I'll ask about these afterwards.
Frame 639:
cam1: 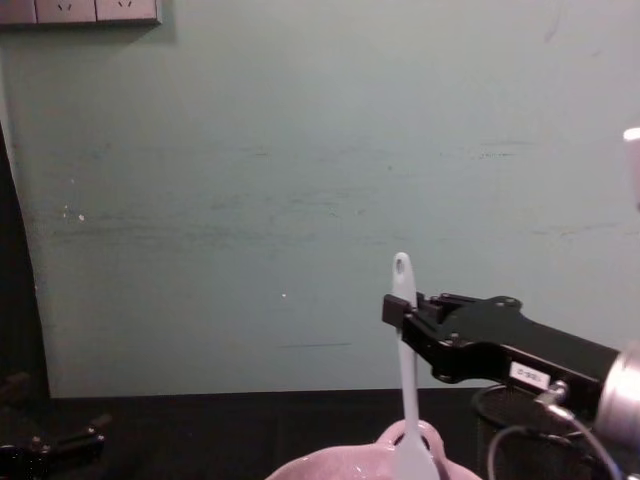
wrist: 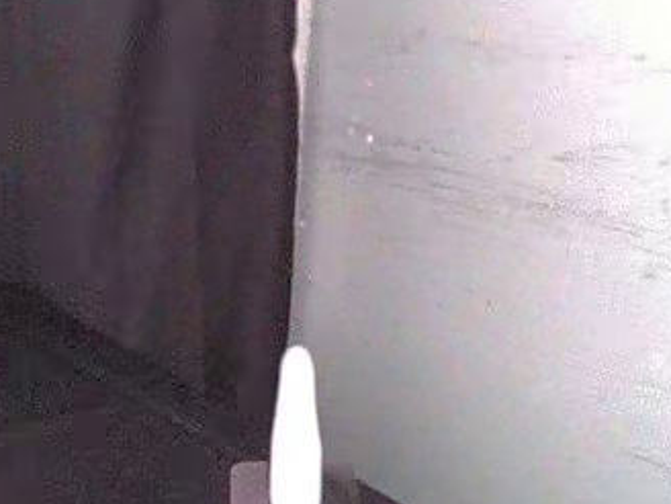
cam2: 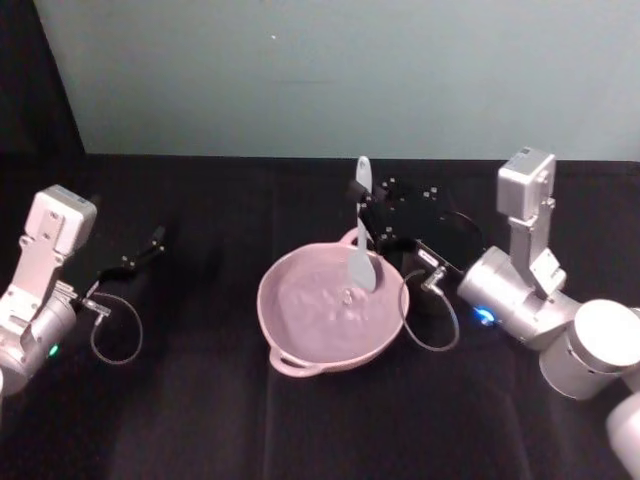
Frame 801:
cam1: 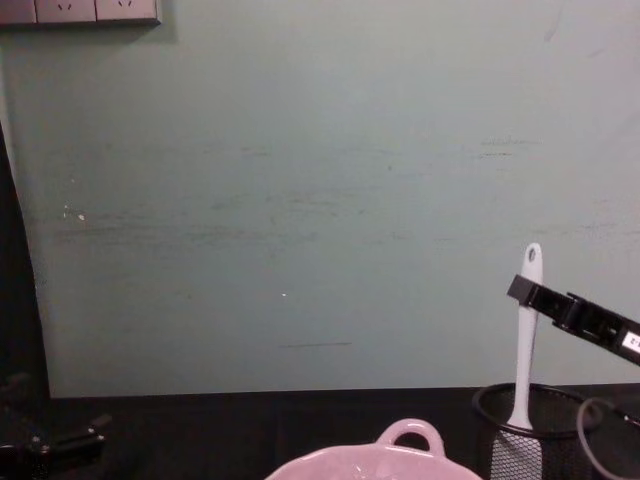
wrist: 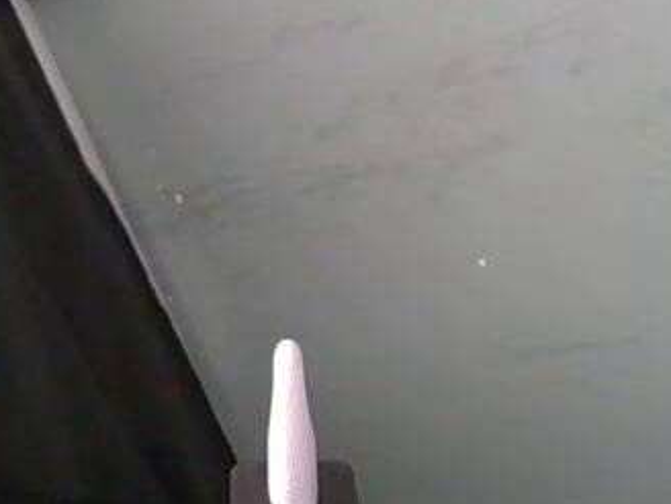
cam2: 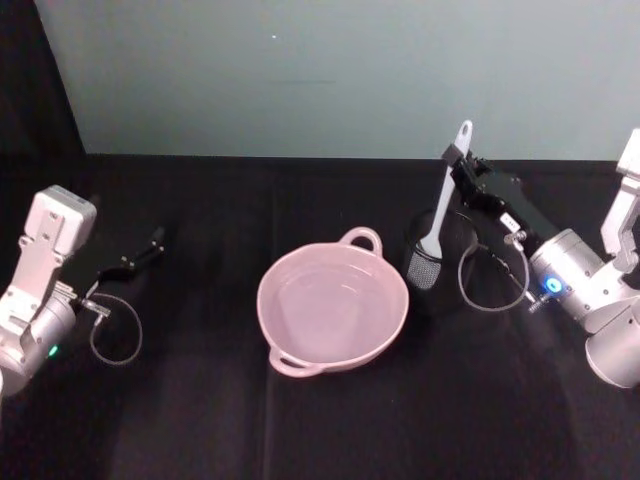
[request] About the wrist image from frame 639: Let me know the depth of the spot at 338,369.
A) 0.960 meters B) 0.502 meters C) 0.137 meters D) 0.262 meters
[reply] A
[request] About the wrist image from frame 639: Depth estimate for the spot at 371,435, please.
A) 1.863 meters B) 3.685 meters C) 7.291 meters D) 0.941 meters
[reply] D
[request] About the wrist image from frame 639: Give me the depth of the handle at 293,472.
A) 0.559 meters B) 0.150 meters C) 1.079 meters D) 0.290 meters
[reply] B
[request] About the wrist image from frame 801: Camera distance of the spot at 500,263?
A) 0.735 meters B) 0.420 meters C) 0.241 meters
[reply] A
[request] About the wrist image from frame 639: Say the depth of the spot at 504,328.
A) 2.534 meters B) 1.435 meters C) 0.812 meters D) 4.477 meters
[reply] C
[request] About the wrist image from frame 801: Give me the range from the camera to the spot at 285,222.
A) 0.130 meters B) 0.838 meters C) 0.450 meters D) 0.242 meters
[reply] B
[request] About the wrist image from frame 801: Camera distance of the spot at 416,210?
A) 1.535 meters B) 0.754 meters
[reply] B
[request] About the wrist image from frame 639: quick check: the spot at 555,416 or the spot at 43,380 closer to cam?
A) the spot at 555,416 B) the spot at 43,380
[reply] B
